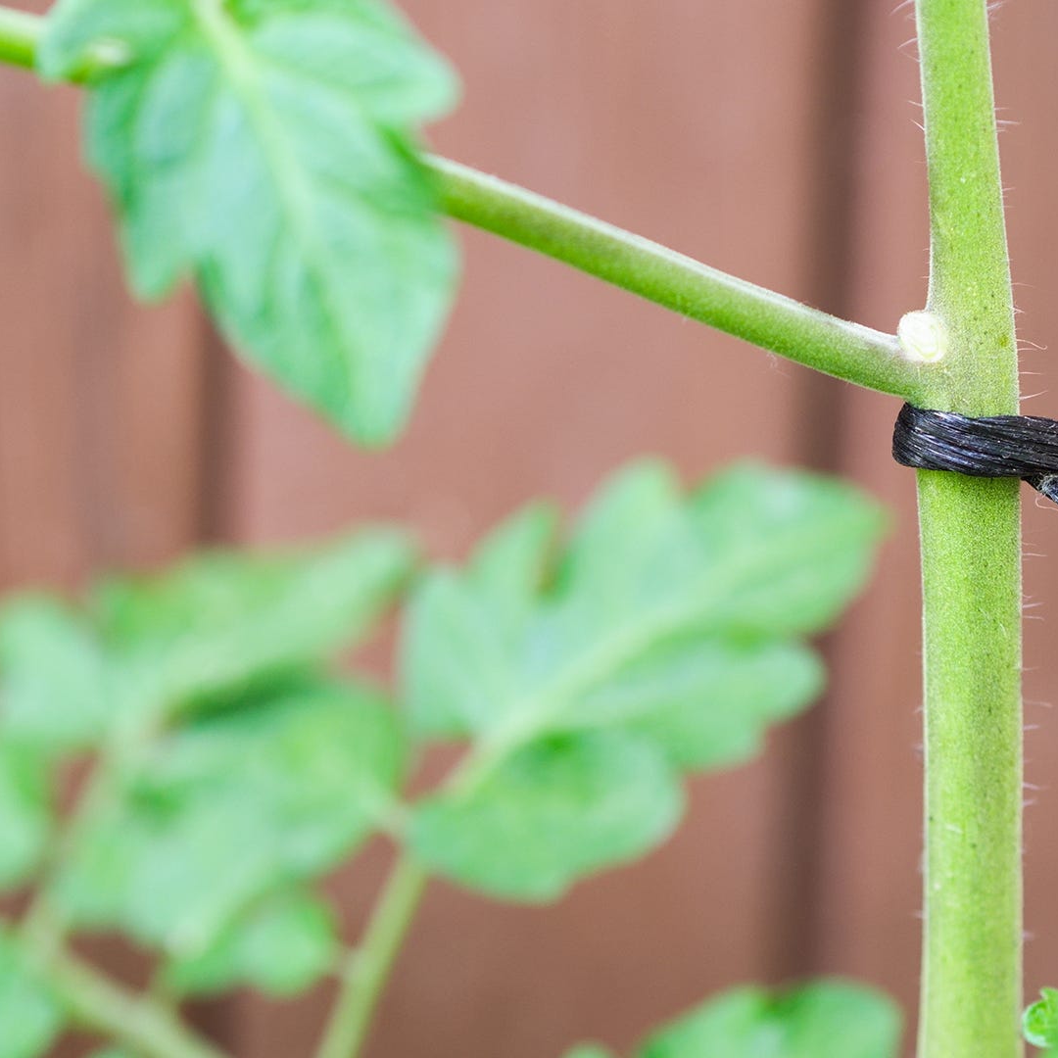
<question>Tell me how far into the scene the green plant stem located at (676,279) sits, measured from the camera.</question>
<answer>202 millimetres</answer>
<question>What's the distance to the surface at (86,3) from the camera position?</question>
<answer>205 millimetres</answer>
<question>Could you tell me how far apart the green plant stem located at (676,279) and the surface at (419,180) really are?</question>
<answer>27 millimetres</answer>
<question>Range to the surface at (1000,549)?</question>
<answer>203 millimetres</answer>
<question>Find the distance between the surface at (299,366) and the camera.</question>
<answer>210 millimetres</answer>
<question>How much distance separates the camera from the surface at (419,180)?</question>
<answer>209 millimetres</answer>
<question>What's the as-the-crow-flies distance from the surface at (299,366) to the surface at (86,3)?</question>
<answer>39 millimetres</answer>
